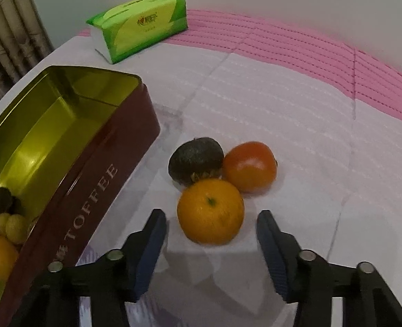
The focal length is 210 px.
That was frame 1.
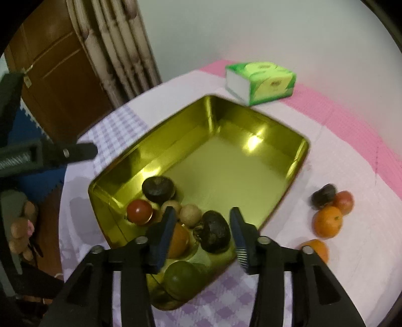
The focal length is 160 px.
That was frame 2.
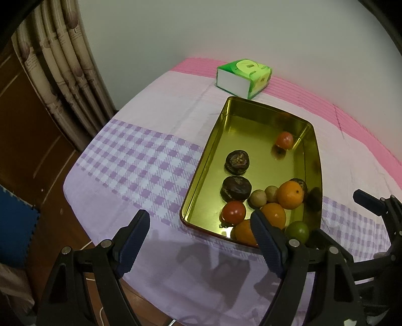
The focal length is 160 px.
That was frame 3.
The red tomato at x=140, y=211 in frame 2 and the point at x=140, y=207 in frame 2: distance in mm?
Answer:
5 millimetres
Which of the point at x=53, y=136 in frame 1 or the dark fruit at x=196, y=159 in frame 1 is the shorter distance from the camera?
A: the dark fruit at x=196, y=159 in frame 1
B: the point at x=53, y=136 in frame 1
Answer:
A
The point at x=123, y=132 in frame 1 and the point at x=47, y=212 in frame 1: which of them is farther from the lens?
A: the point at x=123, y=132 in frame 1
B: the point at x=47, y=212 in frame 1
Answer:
A
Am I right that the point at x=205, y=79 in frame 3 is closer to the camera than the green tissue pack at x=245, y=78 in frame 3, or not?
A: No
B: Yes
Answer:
A
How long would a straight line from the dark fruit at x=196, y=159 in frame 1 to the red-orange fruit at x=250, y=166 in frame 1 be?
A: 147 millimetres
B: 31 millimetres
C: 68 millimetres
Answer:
B
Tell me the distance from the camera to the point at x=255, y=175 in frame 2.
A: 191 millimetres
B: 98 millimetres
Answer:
A
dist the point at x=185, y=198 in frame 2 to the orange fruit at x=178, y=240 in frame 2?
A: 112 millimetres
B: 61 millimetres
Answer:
B
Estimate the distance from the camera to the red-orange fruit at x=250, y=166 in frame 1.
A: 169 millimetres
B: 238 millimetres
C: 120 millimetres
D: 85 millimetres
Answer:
C
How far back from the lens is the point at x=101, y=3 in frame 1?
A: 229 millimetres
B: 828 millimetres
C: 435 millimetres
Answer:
C
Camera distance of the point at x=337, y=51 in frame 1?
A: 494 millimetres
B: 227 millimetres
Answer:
B
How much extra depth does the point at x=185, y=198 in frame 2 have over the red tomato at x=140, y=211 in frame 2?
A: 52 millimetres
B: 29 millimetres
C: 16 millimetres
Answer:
B
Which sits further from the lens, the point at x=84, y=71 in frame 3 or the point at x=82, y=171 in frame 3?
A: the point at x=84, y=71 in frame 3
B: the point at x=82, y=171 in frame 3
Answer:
A
